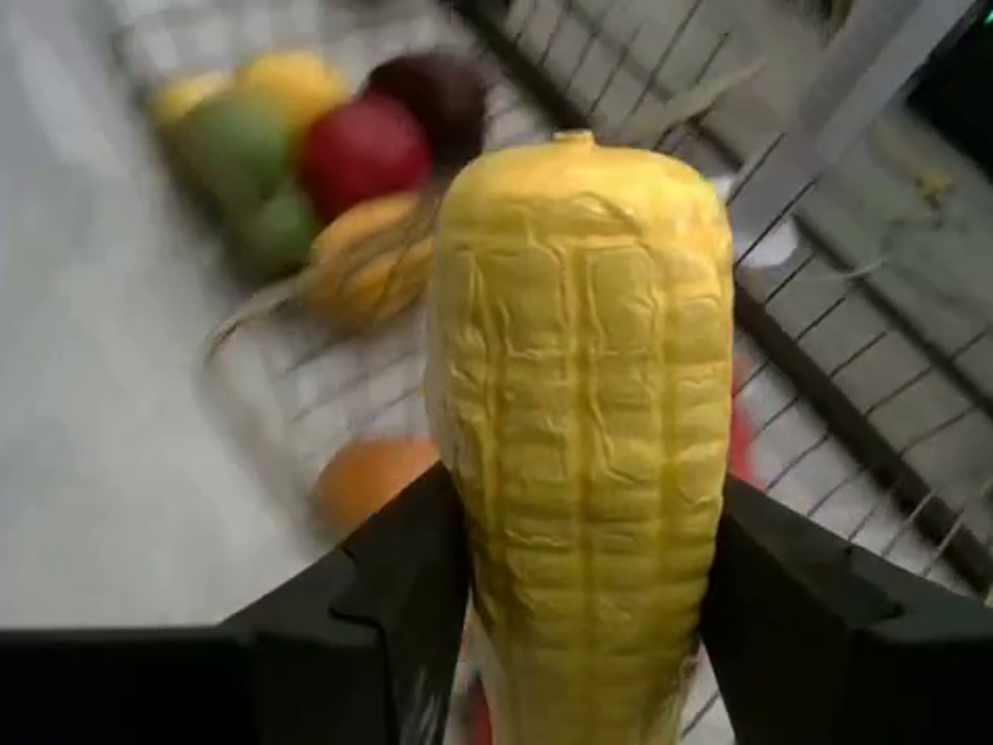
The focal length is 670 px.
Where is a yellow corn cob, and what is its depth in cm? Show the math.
Position in the image: (578, 373)
Edges: (437, 435), (729, 442)
Size in pixels = sqrt((729 - 437)**2 + (442 - 435)**2) = 292 px
Physical size ~ 3.7 cm
Distance = focal length * physical size / size in pixels = 670 * 3.7 / 292 = 8.5 cm
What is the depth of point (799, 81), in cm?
225.3
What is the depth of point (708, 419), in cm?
8.2
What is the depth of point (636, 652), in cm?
8.8
